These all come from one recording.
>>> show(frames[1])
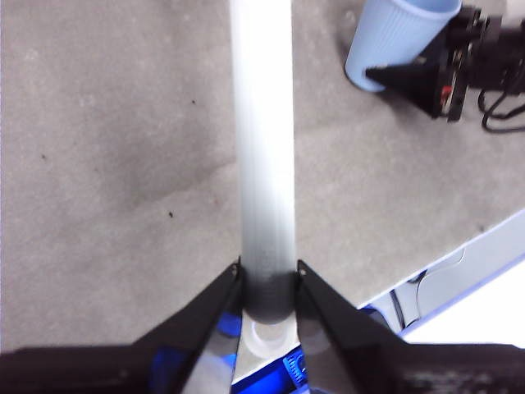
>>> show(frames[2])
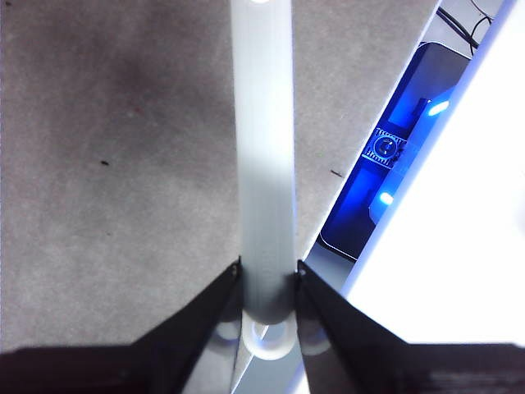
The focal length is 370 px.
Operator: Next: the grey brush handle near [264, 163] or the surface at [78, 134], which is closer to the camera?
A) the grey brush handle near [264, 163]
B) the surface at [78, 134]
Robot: A)
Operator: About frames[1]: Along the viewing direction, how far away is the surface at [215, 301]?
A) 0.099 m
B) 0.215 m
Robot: A)
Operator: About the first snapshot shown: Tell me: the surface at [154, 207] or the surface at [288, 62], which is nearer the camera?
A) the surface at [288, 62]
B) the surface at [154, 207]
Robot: A)
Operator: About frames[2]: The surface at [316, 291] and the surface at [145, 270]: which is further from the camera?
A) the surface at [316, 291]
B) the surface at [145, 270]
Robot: B)
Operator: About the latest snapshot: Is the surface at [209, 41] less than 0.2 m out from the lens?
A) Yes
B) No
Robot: B)
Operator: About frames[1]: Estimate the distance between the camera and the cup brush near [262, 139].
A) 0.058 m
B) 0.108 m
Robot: B)
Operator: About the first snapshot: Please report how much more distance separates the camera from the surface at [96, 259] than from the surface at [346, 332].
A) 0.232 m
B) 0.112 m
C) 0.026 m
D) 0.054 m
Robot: A)
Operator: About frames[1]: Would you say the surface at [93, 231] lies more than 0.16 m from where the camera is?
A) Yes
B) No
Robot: A)
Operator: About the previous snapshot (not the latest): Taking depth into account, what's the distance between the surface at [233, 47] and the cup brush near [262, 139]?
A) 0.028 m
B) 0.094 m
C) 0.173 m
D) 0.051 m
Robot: A)
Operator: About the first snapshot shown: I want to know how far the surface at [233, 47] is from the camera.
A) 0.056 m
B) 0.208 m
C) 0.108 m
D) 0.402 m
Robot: C)
